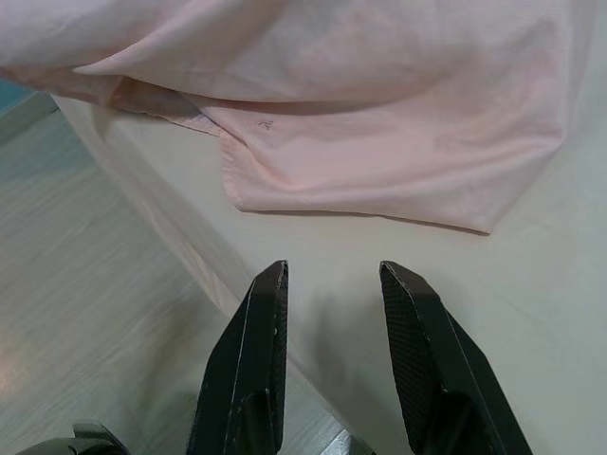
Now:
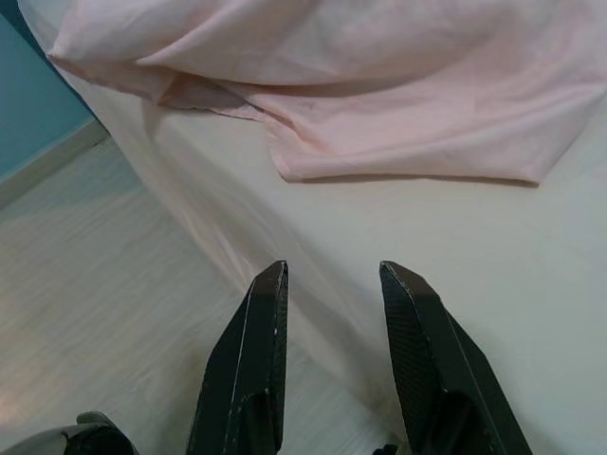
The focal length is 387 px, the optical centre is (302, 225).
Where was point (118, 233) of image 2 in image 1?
[81, 210]
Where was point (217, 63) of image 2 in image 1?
[165, 78]
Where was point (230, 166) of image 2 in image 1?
[183, 185]
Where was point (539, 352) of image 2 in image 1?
hidden
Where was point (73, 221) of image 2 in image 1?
[32, 195]
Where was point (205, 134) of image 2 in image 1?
[157, 145]
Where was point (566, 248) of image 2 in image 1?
[510, 305]
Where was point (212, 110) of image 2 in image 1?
[165, 118]
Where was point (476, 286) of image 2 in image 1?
hidden
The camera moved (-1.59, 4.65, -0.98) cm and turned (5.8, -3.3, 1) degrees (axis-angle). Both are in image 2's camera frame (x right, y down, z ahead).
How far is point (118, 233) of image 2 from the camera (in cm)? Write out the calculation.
In image 1: (81, 210)
Lens distortion: small
With the camera's turn undone = (81, 210) rotated by (-5.8, 3.3, -1) degrees = (109, 253)
Shift in y = 253 - 233 = 20 px
Pixels from centre = 253 - 225 = 28 px
Depth = (focal length * move down - pixels from centre * move ahead) / shift = (387 * 4.65 - 28 * (-0.98)) / 20 = (1799.55 - (-27.44)) / 20 = 1826.99 / 20 = 91.3 cm
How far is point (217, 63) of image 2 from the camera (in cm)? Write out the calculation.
In image 1: (165, 78)
Lens distortion: small
With the camera's turn undone = (165, 78) rotated by (-5.8, 3.3, -1) degrees = (191, 126)
Shift in y = 126 - 63 = 63 px
Pixels from centre = 126 - 225 = -99 px
Depth = (focal length * move down - pixels from centre * move ahead) / shift = (387 * 4.65 - (-99) * (-0.98)) / 63 = (1799.55 - 97.02) / 63 = 1702.53 / 63 = 27.0 cm
